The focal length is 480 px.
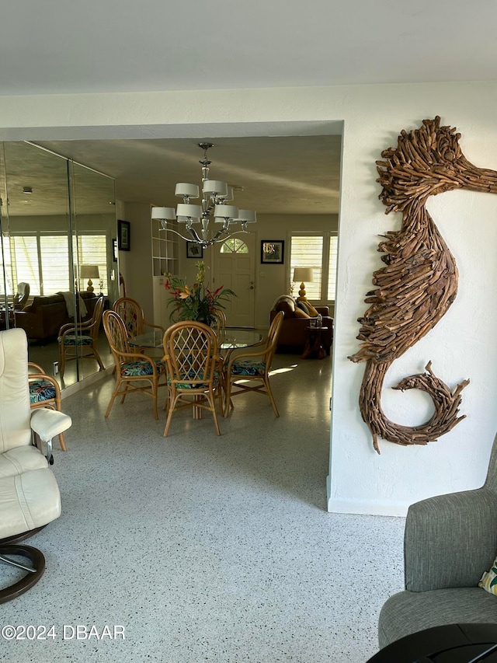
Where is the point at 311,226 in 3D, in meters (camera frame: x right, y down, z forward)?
(1.30, -2.16, 9.81)

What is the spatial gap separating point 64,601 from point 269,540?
1032mm

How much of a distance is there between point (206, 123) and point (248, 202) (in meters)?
5.31

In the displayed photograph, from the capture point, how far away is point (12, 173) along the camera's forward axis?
4211mm

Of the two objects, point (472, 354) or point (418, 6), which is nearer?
point (418, 6)

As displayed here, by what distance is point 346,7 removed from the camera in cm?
172

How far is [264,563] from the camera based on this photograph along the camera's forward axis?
7.78 ft

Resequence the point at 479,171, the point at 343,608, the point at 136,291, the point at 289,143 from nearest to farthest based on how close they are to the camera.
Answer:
the point at 343,608
the point at 479,171
the point at 289,143
the point at 136,291

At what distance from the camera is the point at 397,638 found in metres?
1.34

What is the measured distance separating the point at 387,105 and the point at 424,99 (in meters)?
0.19

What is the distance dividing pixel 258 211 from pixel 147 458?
22.0 ft

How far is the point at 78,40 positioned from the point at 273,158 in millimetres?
2807

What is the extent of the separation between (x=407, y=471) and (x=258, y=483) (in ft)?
3.22

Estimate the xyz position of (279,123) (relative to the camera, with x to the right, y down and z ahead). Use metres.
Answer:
(0.17, -1.15, 2.63)

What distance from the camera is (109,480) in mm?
3229

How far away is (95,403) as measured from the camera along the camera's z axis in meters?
4.96

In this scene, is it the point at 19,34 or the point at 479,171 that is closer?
the point at 19,34

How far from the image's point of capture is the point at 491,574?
1537mm

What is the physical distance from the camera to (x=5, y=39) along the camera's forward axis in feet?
6.57

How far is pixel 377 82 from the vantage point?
8.27ft

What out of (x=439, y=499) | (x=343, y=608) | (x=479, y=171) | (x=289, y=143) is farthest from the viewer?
(x=289, y=143)

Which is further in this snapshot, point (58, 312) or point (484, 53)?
point (58, 312)

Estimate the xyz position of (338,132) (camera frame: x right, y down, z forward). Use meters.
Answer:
(0.53, -1.16, 2.78)
